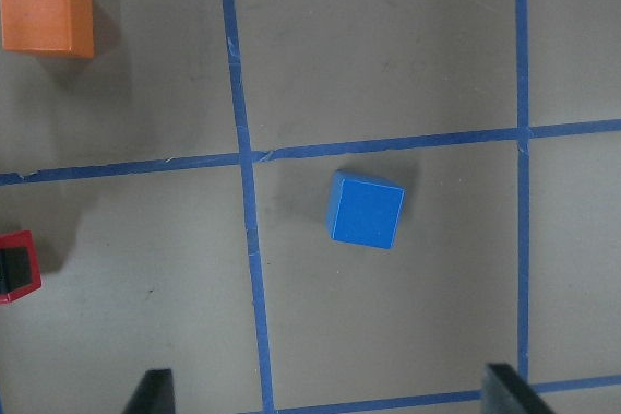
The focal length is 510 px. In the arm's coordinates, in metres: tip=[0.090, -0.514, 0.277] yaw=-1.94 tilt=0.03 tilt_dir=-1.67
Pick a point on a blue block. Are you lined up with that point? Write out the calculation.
Blue block: pixel (366, 204)
Going straight down, the gripper lands at: (291, 228)
Offset right in the image ≈ 0.055 m
Offset up in the image ≈ 0.025 m
Image right, in the arm's axes = (cos(yaw), sin(yaw)) = (cos(-1.94), sin(-1.94)) = (-0.361, -0.933)
Image up, in the arm's axes = (-sin(yaw), cos(yaw)) = (0.933, -0.361)
Move = offset right × image right + offset up × image up = 0.055 × (-0.361, -0.933) + 0.025 × (0.933, -0.361) = (0.003, -0.060) m
Target = tip + move = (0.090, -0.514) + (0.003, -0.060) = (0.093, -0.574) m
Distance to move = √(0.003² + (-0.060)²) = 0.060 m
Lined up (within 0.02 m)? 0.060 ≥ 0.02, so no
